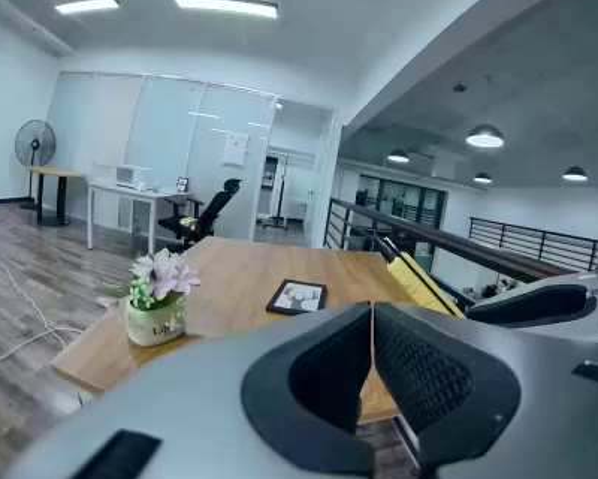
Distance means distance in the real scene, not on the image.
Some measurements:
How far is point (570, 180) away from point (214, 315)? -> 6.28 metres
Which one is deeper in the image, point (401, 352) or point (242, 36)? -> Point (242, 36)
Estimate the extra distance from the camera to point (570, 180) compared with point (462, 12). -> 1.85 metres
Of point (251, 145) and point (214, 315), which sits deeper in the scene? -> Point (251, 145)
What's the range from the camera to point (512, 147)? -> 3.29 metres
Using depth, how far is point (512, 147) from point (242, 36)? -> 5.92 metres
